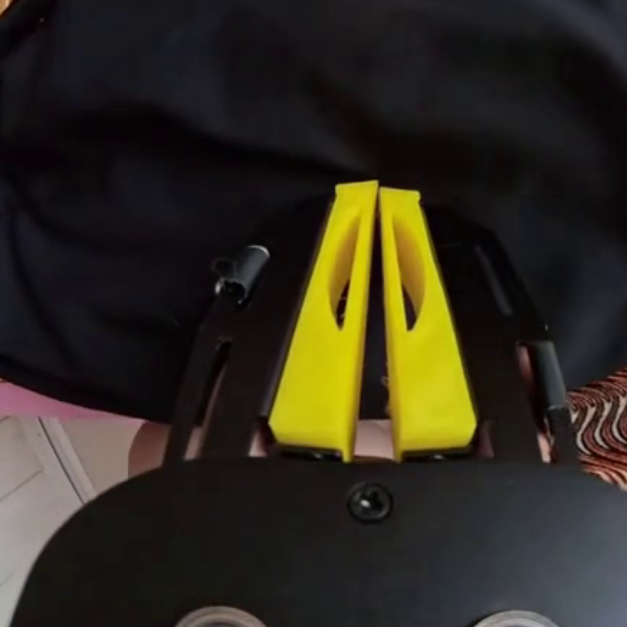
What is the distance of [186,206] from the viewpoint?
179 mm

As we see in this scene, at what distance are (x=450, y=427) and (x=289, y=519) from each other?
0.099ft

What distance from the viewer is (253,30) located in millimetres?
148

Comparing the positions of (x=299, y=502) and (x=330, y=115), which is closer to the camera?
(x=299, y=502)

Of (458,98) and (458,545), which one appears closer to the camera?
(458,545)

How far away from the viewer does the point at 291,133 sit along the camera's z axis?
16.0cm

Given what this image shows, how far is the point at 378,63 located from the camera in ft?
0.474

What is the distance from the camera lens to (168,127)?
0.167m

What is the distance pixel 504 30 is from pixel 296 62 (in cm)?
9.5

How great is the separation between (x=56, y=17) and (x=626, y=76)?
29.6 cm

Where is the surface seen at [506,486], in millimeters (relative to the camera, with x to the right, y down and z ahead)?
(26, 27, 53)

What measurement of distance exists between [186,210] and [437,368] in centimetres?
14.4

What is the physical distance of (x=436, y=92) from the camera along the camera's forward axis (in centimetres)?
14.5

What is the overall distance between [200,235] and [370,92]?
0.323 feet

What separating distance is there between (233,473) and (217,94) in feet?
0.511

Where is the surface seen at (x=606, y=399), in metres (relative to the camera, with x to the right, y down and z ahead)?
(0.246, 0.093, 0.299)

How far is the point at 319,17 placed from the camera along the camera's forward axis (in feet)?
0.465

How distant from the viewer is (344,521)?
5.5 centimetres

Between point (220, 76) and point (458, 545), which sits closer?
point (458, 545)

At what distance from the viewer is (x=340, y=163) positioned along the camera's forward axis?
16.2 centimetres

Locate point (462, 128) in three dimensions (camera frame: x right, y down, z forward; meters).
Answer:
(0.062, -0.075, 0.147)
